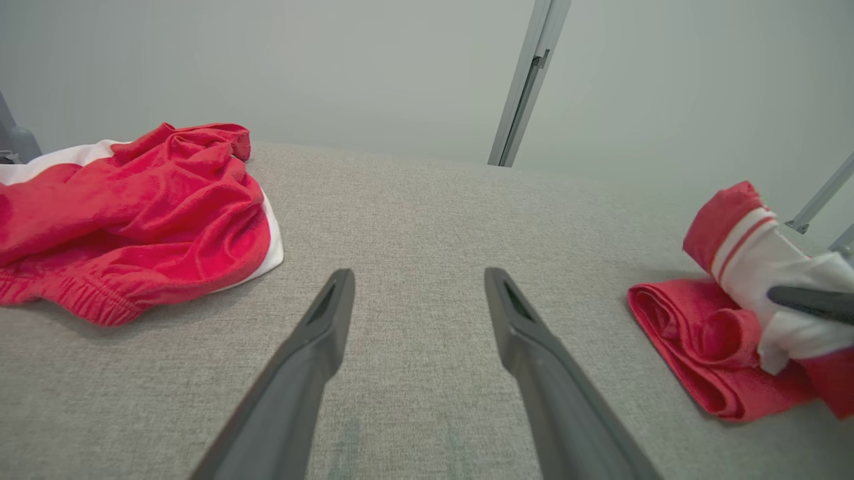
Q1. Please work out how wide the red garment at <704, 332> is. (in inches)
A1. It measures about 2.3 inches.

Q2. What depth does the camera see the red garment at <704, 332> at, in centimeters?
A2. I'd estimate 20.1 centimeters.

